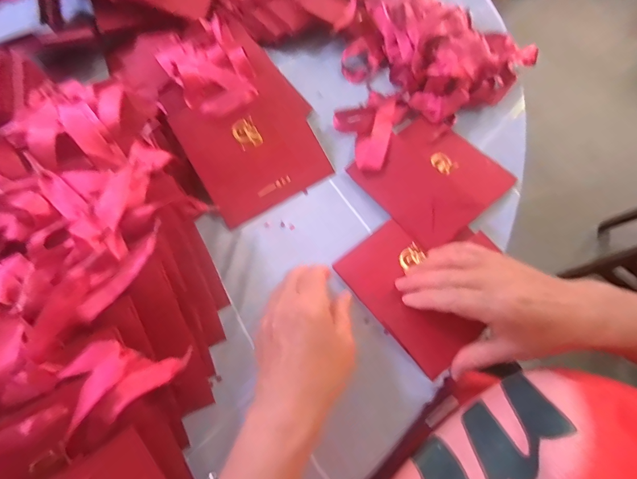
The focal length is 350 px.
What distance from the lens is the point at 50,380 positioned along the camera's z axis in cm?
25.0

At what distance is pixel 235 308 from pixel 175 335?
0.062m

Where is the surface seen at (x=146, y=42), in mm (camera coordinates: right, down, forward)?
(-255, -292, 496)

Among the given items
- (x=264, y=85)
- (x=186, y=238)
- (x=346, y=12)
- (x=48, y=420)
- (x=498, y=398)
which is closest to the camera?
(x=48, y=420)

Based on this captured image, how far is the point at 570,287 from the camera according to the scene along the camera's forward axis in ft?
0.938

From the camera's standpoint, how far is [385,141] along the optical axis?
1.264 feet

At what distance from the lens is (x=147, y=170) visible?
31.6 centimetres

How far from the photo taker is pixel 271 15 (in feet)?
1.593

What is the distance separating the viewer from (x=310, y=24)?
1.549ft

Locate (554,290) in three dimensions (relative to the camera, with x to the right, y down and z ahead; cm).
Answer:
(19.1, 4.0, 28.2)

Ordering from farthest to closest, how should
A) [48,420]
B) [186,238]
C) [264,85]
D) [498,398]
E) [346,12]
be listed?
[346,12] > [264,85] > [186,238] > [498,398] > [48,420]

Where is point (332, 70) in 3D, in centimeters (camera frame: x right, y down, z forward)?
(2.0, -24.2, 48.0)

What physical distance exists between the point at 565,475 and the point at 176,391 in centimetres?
27.8

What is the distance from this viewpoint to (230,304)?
0.354 meters

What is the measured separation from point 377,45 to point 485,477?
506 mm

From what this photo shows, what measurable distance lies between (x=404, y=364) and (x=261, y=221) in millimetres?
205

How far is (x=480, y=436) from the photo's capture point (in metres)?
0.269

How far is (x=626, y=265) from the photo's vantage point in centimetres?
97.7

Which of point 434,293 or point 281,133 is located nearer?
point 434,293

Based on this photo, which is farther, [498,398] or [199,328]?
[199,328]

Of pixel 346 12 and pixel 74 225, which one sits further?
pixel 346 12

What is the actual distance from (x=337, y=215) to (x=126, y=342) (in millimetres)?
231

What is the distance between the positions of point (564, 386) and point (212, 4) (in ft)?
2.071
